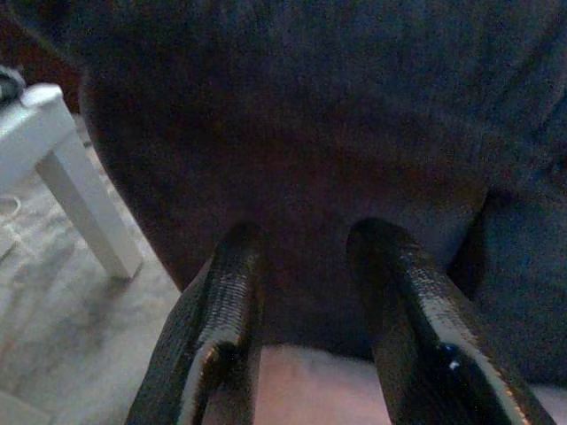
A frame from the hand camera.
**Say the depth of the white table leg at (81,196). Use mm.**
About 517 millimeters.

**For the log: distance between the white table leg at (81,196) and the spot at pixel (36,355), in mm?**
About 288 millimeters.

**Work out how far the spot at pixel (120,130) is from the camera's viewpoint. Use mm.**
About 182 millimeters.

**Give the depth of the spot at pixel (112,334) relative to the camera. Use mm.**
About 606 millimeters.

